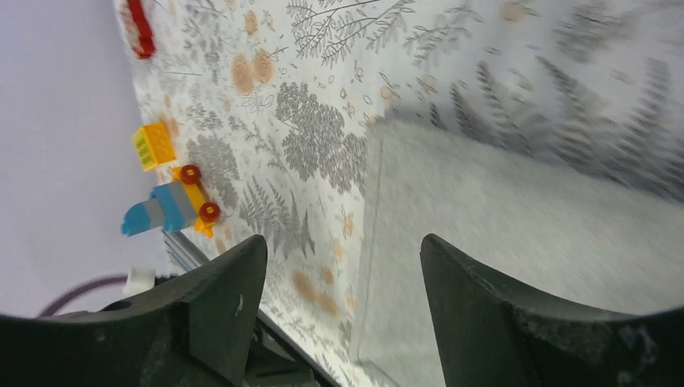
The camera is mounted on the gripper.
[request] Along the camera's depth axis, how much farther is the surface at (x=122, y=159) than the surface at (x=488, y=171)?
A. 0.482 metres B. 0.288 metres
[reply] A
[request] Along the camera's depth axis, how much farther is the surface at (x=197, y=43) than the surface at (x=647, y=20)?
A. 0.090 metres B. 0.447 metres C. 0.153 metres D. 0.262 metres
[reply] D
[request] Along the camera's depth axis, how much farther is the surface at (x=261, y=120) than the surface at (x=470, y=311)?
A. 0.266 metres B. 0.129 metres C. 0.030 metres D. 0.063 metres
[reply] A
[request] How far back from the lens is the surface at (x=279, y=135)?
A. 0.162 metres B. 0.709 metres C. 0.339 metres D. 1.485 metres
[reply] C
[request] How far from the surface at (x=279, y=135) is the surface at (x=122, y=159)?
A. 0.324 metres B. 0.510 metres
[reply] B
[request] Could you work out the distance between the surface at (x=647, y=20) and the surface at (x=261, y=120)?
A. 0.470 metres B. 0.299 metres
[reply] B
